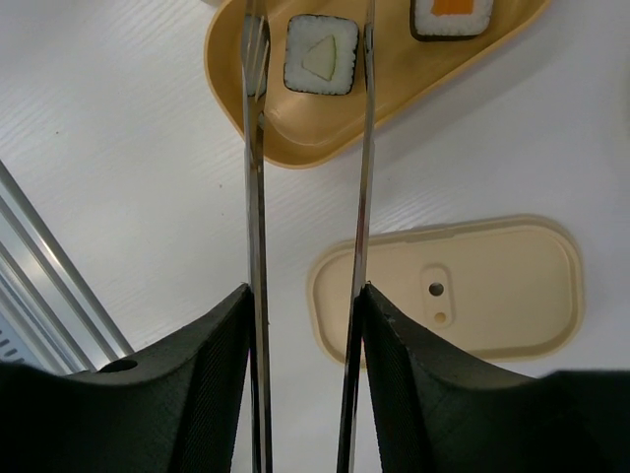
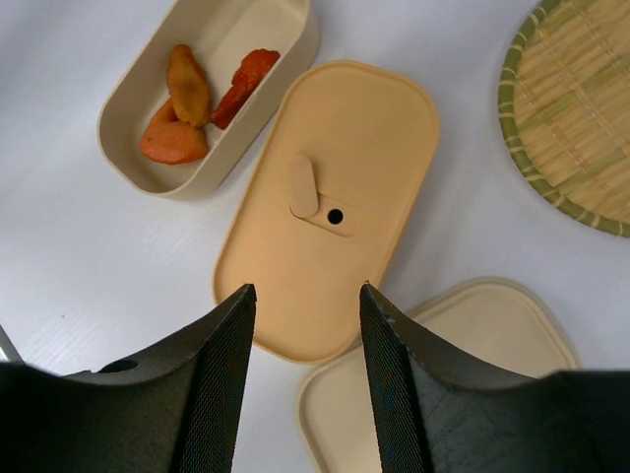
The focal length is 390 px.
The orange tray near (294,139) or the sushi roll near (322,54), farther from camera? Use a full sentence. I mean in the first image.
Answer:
Of the orange tray near (294,139) and the sushi roll near (322,54), the one sitting further away is the orange tray.
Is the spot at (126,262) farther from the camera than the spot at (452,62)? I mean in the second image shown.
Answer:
Yes.
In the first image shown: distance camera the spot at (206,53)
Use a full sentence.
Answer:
In camera coordinates, the spot at (206,53) has a depth of 214 mm.
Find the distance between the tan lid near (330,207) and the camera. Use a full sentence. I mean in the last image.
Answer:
The distance between the lens and the tan lid near (330,207) is 243 mm.
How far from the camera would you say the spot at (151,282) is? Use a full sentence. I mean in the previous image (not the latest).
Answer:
The spot at (151,282) is at a depth of 318 mm.
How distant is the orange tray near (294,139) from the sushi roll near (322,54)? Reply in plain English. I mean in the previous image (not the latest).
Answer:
Straight-line distance, the sushi roll near (322,54) to the orange tray near (294,139): 57 mm.
